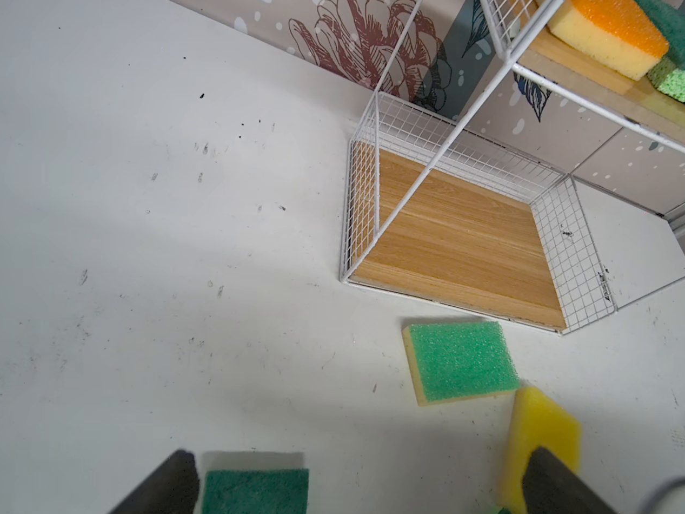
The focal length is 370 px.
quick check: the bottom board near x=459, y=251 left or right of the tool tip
Right
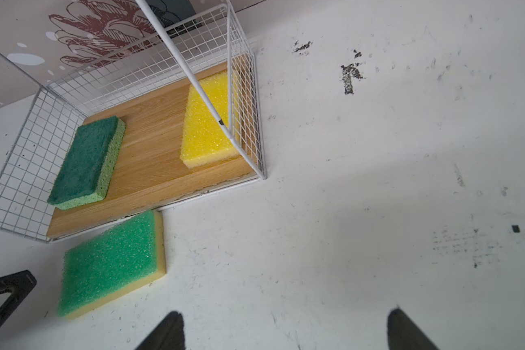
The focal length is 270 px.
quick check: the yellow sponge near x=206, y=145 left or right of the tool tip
Left
